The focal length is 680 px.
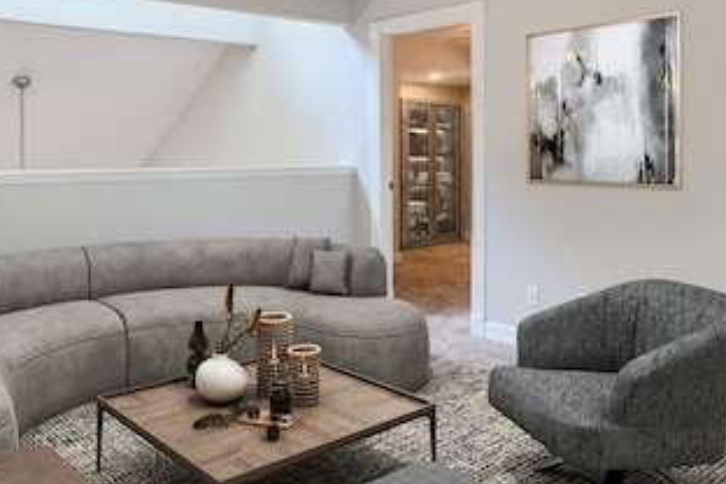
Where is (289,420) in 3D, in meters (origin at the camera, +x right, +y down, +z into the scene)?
(-0.28, 0.64, 2.61)

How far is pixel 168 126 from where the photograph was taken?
721 centimetres

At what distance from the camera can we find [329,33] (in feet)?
19.3

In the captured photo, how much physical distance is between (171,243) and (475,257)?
2.14 meters

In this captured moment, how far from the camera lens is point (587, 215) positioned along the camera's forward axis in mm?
4359

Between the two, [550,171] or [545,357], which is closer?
[545,357]

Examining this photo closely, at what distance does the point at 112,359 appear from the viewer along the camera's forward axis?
3553mm

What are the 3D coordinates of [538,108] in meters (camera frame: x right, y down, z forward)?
(1.15, -0.90, 4.47)

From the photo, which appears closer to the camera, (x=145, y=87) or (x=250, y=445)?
(x=250, y=445)

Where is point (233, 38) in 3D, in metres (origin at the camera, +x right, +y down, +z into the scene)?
(-1.25, -1.98, 6.32)

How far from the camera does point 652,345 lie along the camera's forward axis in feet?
9.47

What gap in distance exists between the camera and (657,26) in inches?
153

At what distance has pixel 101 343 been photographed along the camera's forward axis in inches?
138

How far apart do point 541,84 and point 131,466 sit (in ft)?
10.7

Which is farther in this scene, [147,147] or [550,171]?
[147,147]

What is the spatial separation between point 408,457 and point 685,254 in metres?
2.03

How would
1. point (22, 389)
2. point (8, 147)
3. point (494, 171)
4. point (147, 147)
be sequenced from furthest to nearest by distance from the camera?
point (147, 147), point (8, 147), point (494, 171), point (22, 389)

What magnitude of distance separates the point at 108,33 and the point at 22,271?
267cm

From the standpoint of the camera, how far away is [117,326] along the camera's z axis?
357 centimetres

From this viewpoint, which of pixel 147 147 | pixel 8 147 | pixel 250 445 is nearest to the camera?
pixel 250 445

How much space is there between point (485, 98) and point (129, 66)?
3340 mm

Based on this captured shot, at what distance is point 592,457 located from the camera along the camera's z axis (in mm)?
2491

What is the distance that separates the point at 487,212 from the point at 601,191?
852 mm
